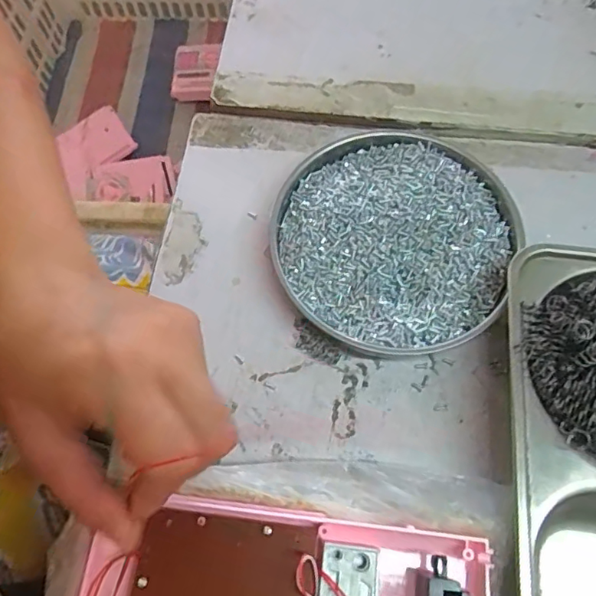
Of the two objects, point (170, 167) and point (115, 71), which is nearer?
point (170, 167)

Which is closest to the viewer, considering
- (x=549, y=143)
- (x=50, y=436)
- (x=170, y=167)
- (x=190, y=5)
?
(x=50, y=436)

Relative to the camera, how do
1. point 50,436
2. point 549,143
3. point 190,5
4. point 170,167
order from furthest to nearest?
point 190,5 → point 170,167 → point 549,143 → point 50,436

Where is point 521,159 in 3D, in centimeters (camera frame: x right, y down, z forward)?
(14.2, -8.8, 33.7)

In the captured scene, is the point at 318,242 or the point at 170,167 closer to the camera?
the point at 318,242

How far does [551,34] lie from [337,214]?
0.217 metres

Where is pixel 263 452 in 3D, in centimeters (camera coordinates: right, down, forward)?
(-1.8, 7.9, 27.4)

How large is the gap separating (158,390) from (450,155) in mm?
219

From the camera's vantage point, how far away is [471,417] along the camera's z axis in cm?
27.8

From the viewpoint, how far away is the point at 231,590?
217 millimetres

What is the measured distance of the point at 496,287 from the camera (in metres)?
0.287

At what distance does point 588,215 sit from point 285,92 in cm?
20.6

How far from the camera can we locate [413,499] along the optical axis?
0.759ft

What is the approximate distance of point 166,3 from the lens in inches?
49.73

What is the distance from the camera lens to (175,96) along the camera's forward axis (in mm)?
1175

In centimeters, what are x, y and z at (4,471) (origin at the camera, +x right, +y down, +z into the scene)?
(-16.2, 9.6, 29.3)

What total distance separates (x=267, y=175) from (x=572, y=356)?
20.5 centimetres

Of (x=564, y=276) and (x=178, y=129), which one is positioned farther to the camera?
(x=178, y=129)

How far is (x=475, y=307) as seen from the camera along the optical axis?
0.285 metres

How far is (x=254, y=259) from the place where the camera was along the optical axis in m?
0.315

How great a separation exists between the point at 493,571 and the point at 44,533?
23.3cm

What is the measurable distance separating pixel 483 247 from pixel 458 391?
0.081m

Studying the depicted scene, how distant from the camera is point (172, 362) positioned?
0.200 metres
